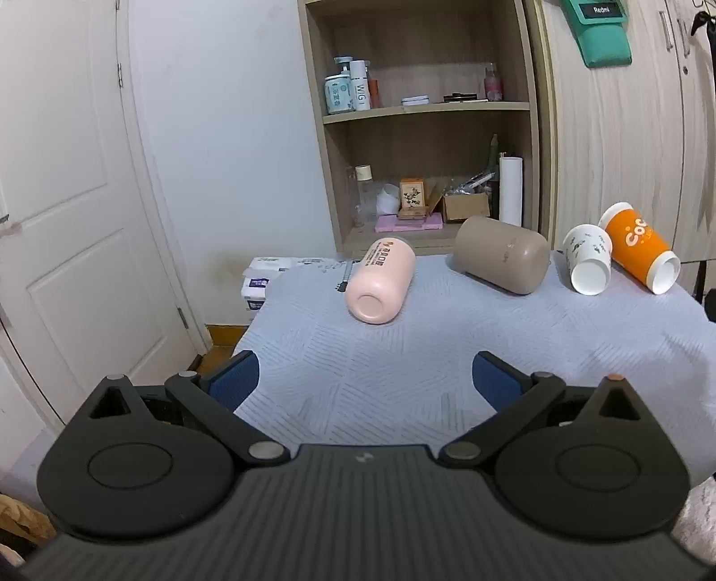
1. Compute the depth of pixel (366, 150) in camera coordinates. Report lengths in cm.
96.6
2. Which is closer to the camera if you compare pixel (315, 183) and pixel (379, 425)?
pixel (379, 425)
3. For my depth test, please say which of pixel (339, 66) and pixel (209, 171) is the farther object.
pixel (209, 171)
